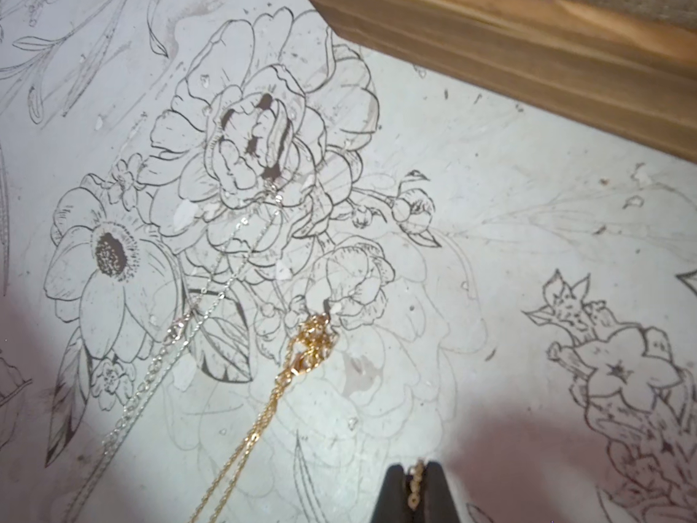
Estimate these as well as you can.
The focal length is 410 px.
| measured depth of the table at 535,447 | 4.0 inches |
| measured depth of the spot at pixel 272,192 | 6.2 inches |
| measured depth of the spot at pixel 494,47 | 3.9 inches |
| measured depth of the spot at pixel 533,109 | 4.5 inches |
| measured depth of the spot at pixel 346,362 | 5.2 inches |
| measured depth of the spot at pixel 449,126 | 5.0 inches |
